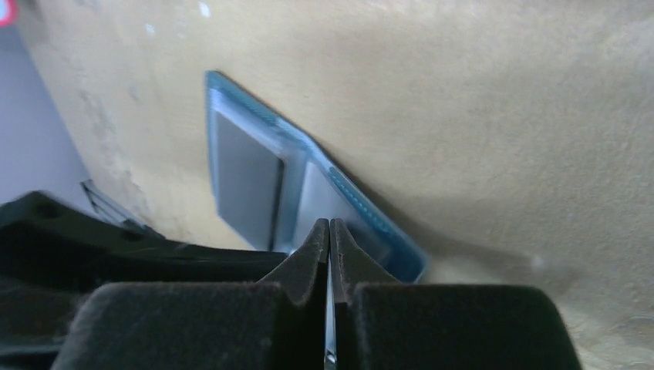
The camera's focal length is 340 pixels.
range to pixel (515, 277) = 12 centimetres
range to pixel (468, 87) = 10 centimetres
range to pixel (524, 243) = 11 centimetres
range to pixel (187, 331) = 3 centimetres
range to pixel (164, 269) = 15 centimetres
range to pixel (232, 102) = 18 centimetres
